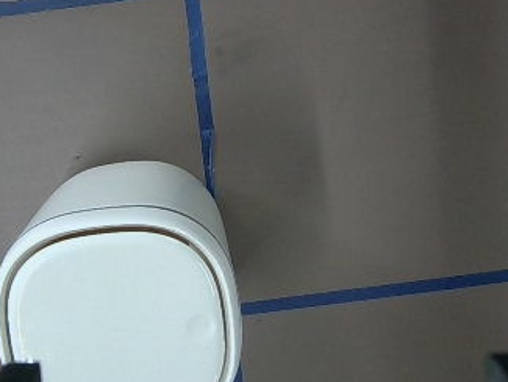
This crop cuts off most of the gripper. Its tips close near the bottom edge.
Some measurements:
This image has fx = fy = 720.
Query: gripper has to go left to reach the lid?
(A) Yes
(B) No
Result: (A) Yes
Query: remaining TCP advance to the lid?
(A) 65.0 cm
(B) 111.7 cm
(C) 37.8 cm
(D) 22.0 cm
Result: (D) 22.0 cm
